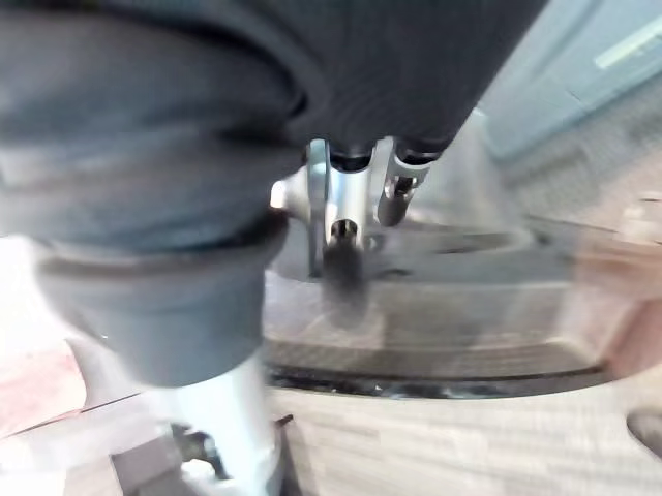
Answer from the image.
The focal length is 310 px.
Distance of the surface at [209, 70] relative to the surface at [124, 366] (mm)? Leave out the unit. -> 77
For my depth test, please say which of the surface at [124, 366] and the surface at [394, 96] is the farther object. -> surface at [124, 366]
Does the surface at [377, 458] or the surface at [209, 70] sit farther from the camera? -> surface at [377, 458]
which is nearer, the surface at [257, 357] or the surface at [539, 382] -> surface at [257, 357]
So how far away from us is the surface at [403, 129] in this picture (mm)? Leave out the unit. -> 73
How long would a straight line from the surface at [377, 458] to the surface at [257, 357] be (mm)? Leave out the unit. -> 1030
